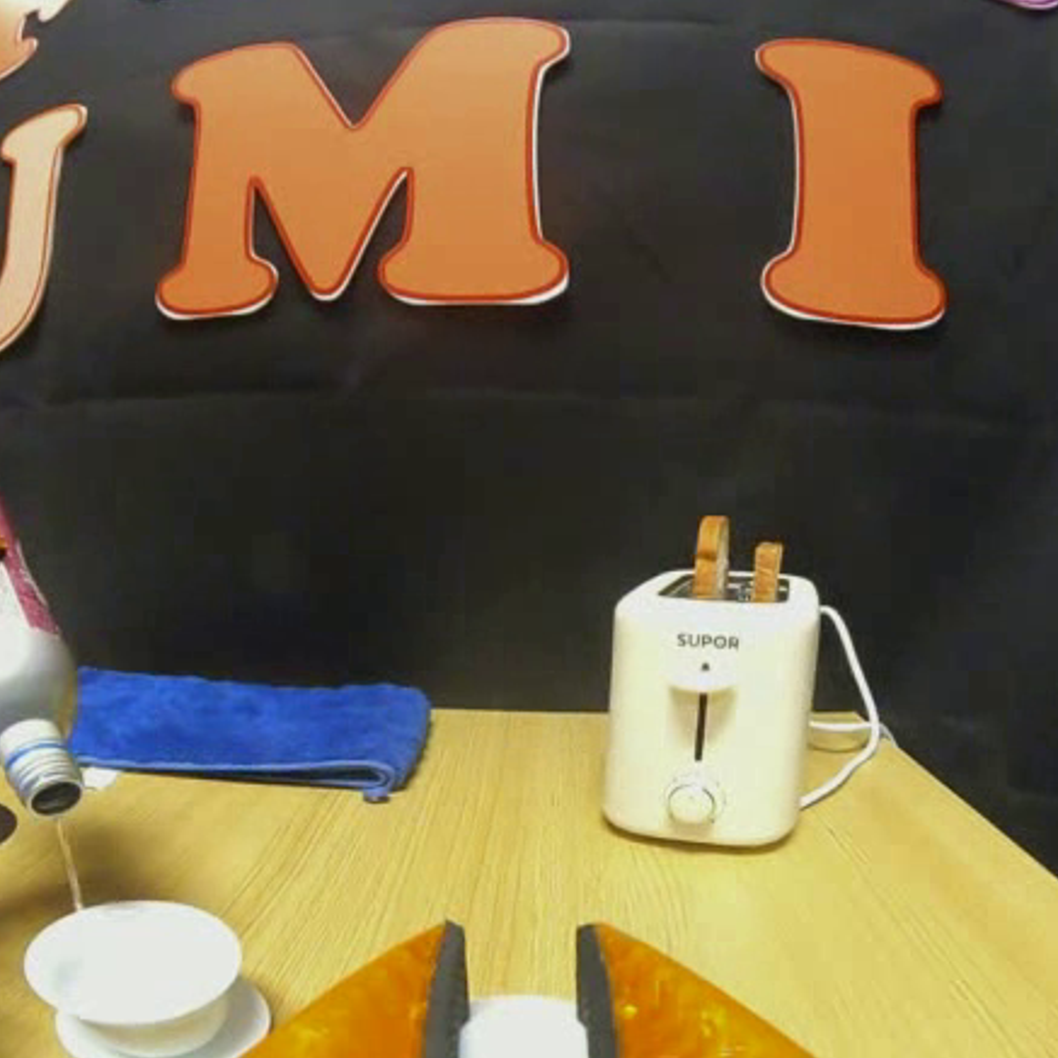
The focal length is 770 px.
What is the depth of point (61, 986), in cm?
20.6
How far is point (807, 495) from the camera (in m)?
0.59
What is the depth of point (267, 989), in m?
0.30
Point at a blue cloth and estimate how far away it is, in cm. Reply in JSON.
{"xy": [207, 727], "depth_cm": 60.5}
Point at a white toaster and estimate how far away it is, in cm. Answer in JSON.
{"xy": [713, 654], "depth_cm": 41.4}
